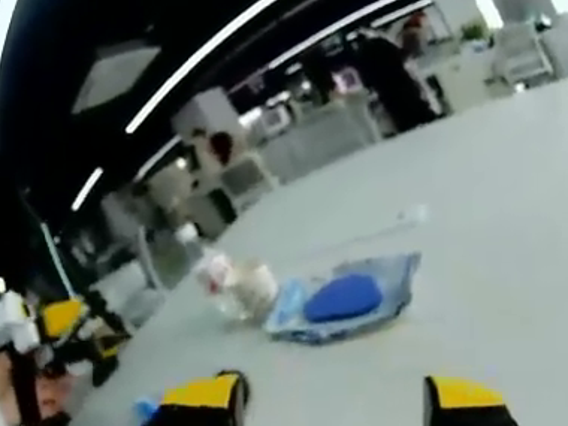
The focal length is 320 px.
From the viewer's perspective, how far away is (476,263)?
12.06 inches

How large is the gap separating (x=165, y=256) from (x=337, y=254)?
4.377m

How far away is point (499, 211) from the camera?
0.356 meters

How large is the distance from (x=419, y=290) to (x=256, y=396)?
0.227m

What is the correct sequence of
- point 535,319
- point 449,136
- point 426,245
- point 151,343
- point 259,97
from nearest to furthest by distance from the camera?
point 535,319 → point 426,245 → point 151,343 → point 449,136 → point 259,97

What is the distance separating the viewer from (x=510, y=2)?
3.077 meters

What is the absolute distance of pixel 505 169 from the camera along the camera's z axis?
0.432 metres

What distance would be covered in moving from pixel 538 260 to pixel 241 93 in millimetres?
3759

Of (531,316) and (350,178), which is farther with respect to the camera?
(350,178)

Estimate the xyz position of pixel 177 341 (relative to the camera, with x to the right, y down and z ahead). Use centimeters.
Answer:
(-21.9, 24.9, 57.3)

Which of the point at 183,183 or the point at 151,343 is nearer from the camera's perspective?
the point at 151,343

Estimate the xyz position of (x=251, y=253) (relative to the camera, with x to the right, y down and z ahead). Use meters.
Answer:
(-0.079, 0.098, 0.775)

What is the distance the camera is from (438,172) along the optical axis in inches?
22.47

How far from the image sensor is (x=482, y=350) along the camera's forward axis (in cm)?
21.2

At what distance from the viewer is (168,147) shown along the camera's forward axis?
4979mm

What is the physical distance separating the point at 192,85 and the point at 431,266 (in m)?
5.294

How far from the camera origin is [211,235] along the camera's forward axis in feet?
15.180
